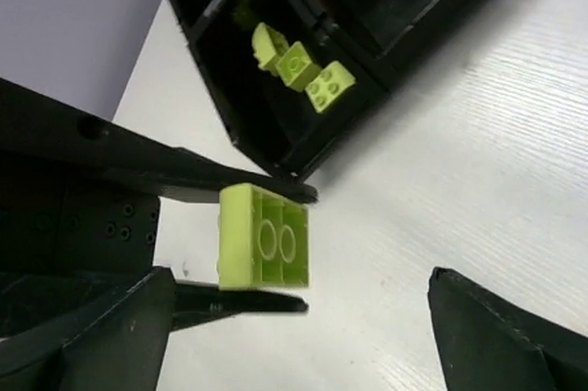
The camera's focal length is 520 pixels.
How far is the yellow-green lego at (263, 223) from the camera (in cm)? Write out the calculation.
Actual span: about 3.1 cm
Edge pixels: (263, 189), (263, 287)
Span in pixels = 287 - 189 = 98 px
Depth = focal length * actual span / span in pixels = 520 * 3.1 / 98 = 16.4 cm
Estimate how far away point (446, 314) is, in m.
0.130
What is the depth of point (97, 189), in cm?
19.6
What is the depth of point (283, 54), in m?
0.494
